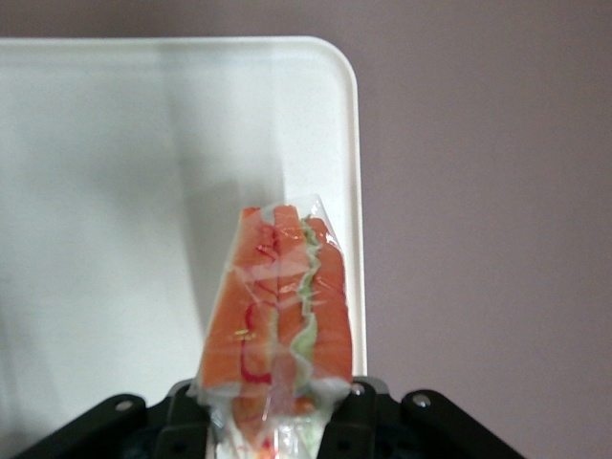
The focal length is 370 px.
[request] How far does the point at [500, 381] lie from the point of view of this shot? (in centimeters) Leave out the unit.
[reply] 31.5
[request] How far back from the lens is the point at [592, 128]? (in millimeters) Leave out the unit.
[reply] 293
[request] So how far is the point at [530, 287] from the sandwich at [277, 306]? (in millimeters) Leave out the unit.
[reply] 255
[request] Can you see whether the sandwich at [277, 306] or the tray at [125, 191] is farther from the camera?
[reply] tray
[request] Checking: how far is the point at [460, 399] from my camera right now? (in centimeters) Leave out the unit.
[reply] 31.2
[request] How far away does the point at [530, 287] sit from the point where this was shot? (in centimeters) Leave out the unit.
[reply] 30.6
